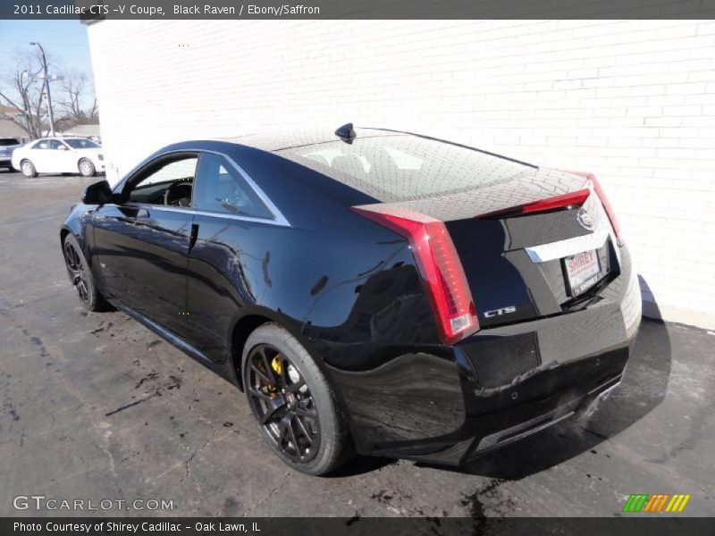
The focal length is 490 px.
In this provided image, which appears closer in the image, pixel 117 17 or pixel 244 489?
pixel 244 489

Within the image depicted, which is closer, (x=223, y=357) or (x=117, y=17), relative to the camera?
(x=223, y=357)

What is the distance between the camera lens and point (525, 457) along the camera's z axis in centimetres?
241

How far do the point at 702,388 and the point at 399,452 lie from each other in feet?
7.16

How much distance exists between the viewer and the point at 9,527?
210 cm

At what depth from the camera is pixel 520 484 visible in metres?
2.25

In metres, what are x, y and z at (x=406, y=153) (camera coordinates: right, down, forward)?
(0.28, -0.66, 2.80)

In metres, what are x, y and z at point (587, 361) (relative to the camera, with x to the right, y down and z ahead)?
(0.91, 0.37, 1.94)

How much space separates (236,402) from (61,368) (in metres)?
1.44

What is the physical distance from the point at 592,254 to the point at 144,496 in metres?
2.29

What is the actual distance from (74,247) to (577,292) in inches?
165

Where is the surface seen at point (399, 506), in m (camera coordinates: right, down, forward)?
(0.18, 1.04, 2.14)

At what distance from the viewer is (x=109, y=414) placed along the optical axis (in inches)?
114

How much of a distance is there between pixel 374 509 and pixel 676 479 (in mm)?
1395

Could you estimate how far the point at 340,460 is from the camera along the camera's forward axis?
2.18 metres

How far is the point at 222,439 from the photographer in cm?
264

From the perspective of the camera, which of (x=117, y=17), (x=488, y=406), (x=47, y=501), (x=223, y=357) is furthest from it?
(x=117, y=17)

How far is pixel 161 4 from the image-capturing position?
9.13 m

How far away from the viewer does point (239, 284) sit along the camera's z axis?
2.40m

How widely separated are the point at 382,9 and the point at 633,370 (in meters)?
4.39

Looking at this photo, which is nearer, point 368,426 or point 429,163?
point 368,426

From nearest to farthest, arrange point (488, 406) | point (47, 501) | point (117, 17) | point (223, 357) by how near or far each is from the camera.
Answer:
point (488, 406) → point (47, 501) → point (223, 357) → point (117, 17)

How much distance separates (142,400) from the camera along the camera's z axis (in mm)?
3029
